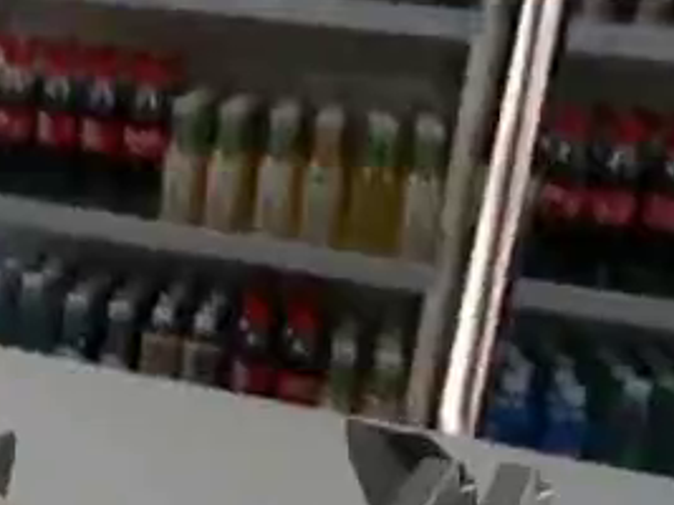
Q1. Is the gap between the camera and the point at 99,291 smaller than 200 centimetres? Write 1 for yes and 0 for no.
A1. 1

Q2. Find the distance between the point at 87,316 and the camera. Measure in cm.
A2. Roughly 130.4 centimetres.

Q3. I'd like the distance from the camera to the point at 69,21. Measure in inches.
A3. Maybe 60.2 inches.

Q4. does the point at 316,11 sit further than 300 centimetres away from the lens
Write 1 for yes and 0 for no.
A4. 0

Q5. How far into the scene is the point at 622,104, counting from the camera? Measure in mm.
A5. It's roughly 1493 millimetres from the lens.

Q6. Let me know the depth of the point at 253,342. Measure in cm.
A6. It's about 128.0 centimetres away.

